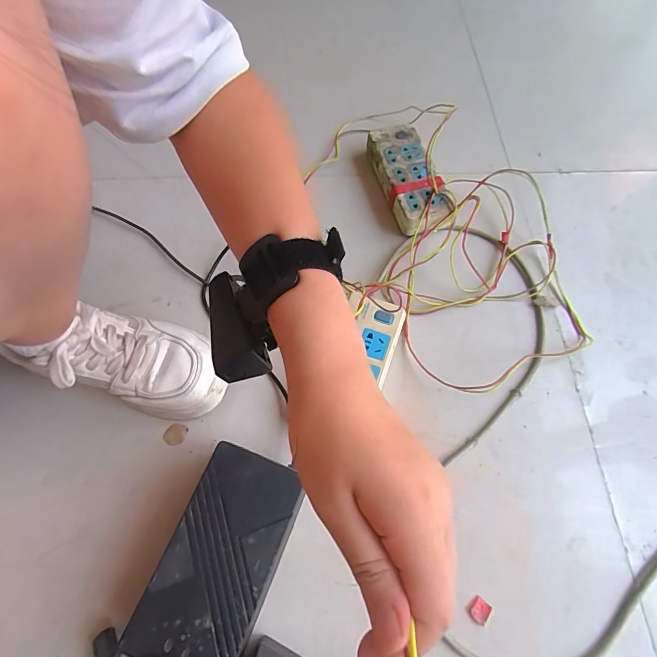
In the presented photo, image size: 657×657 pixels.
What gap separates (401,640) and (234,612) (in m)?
0.243

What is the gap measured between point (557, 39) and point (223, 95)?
104.6 centimetres

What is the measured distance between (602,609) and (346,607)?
9.72 inches

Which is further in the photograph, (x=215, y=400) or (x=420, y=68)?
(x=420, y=68)

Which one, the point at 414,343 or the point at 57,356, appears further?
the point at 414,343

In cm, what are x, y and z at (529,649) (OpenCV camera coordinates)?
(18.8, 30.1, 35.2)

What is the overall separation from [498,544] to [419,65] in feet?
3.076

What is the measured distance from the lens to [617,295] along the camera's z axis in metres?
0.513

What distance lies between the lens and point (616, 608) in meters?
0.363

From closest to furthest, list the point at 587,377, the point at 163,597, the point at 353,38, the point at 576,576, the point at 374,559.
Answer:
1. the point at 374,559
2. the point at 163,597
3. the point at 576,576
4. the point at 587,377
5. the point at 353,38

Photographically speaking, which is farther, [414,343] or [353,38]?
[353,38]

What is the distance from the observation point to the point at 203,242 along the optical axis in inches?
20.78

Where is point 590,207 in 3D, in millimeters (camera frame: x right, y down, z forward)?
(389, -180, 560)

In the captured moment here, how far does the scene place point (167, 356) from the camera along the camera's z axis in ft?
1.346

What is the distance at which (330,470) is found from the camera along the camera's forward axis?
0.165m

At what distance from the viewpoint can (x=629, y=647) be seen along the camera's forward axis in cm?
35.5

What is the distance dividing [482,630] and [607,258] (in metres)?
0.492

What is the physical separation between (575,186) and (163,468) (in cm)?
69.5

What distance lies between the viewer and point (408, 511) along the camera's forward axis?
151mm

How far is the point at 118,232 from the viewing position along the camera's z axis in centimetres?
53.9

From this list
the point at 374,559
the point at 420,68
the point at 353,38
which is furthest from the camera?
the point at 353,38

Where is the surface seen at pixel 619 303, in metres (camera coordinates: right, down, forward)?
(0.393, -0.034, 0.508)

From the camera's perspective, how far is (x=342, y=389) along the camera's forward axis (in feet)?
0.598
